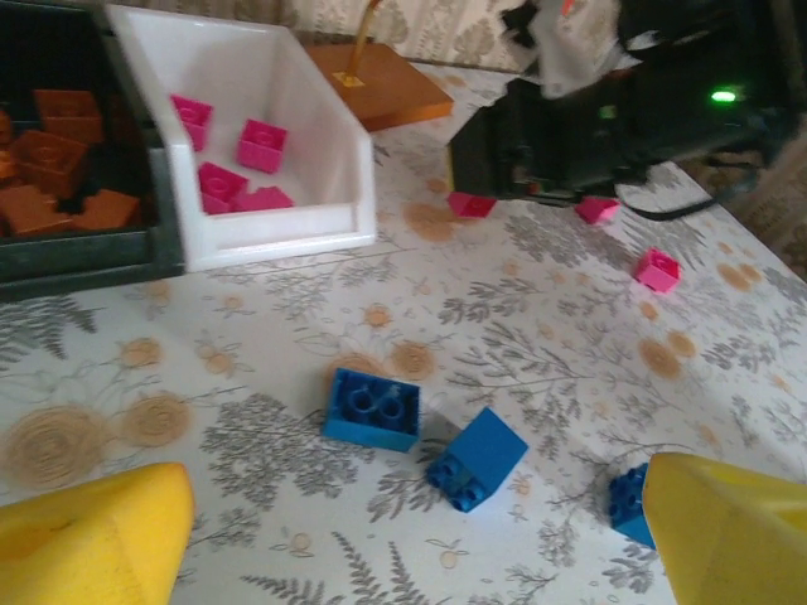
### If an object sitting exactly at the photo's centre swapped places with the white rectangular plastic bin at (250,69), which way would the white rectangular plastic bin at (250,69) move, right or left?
right

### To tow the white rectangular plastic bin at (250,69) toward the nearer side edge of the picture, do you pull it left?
yes

